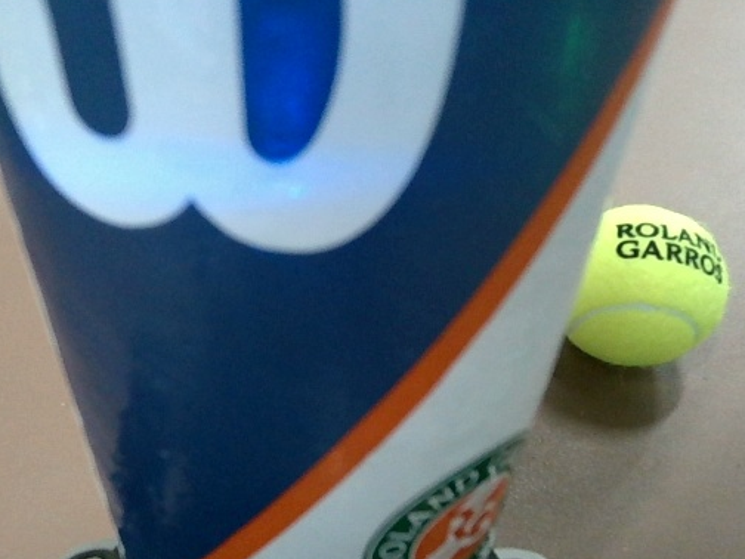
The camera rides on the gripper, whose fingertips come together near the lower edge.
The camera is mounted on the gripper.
How far is the yellow-green tennis ball at pixel (657, 281) beyond where the jaws currently end, along the gripper axis? Tell me briefly.
Around 54 millimeters forward.
Checking alignment with the yellow-green tennis ball at pixel (657, 281): does the arm go left or right? Tell me briefly.
I'd say right.
Up-down offset from the TCP line to the yellow-green tennis ball at pixel (657, 281), per the wrist camera? Tell me briefly.
Shift 71 millimeters up to line up.
